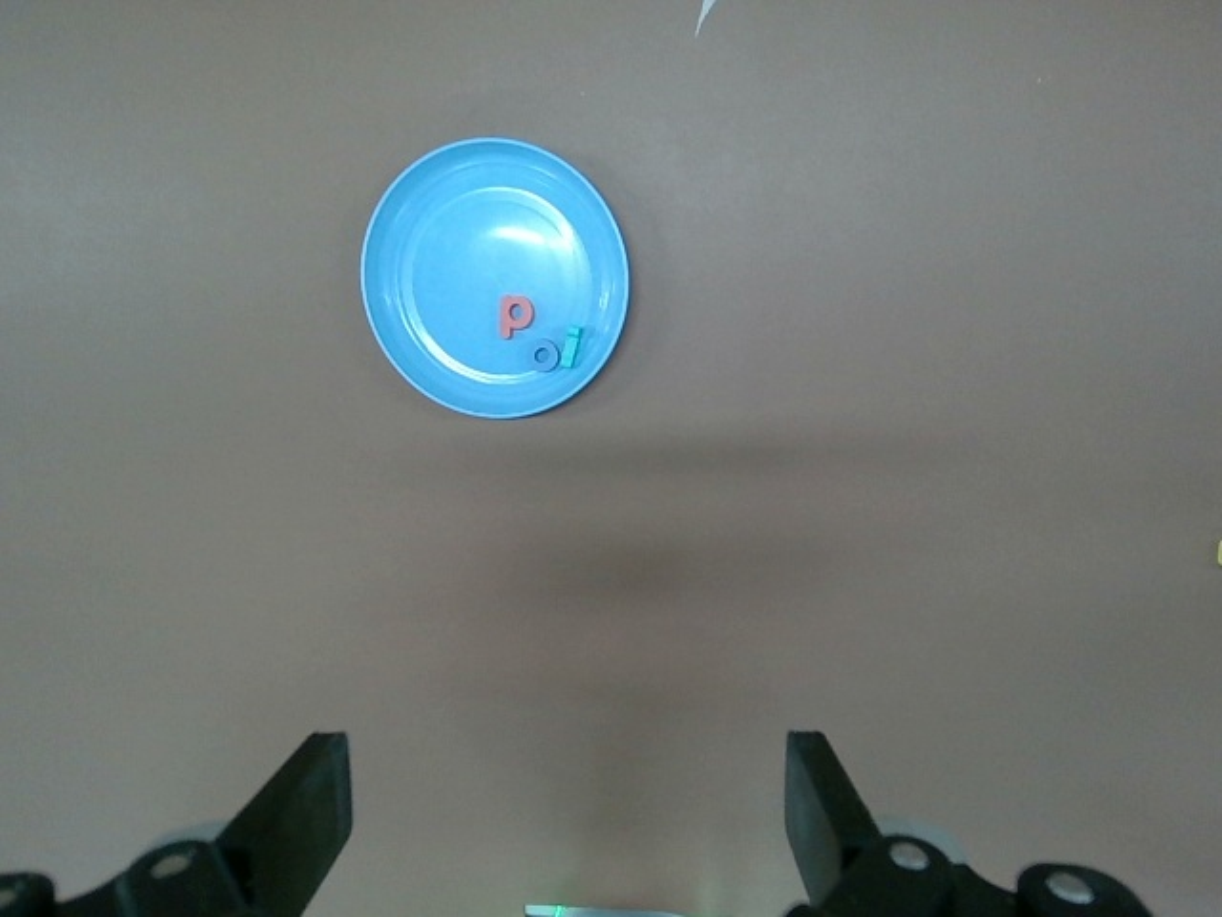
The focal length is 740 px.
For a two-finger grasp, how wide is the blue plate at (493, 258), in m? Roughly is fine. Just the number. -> 0.20
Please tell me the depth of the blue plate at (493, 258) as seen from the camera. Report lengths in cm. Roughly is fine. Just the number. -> 55
